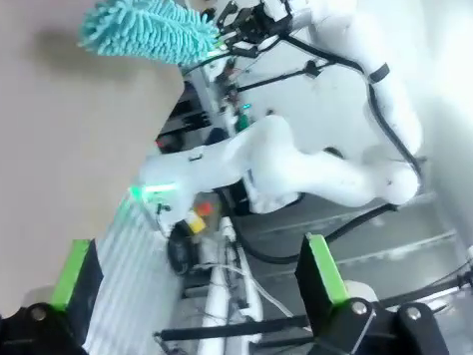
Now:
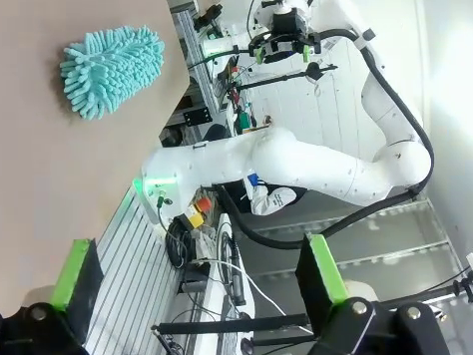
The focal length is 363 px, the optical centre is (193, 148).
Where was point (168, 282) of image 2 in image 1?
[170, 288]
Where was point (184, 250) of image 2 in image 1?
[185, 256]
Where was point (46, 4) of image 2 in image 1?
[30, 20]
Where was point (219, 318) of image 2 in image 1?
[222, 322]
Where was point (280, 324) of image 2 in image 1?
[283, 326]
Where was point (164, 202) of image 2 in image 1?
[163, 209]
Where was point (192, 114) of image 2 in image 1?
[190, 119]
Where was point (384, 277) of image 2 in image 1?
[390, 273]
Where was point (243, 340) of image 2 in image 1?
[248, 343]
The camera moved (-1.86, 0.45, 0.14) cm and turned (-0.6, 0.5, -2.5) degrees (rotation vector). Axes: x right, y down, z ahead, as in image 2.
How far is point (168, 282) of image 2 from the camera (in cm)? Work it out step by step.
Match in image 1: (170, 288)
Lens distortion: too large to triangulate
Estimated depth: about 95.0 cm
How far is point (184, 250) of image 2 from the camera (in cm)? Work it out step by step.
Match in image 1: (185, 256)
Lens distortion: small
With the camera's turn undone = (185, 256) rotated by (0.6, -0.5, 2.5) degrees = (177, 251)
Disparity in x = 177 - 184 = -7 px, too small to triangulate
Estimated depth: about 105.7 cm
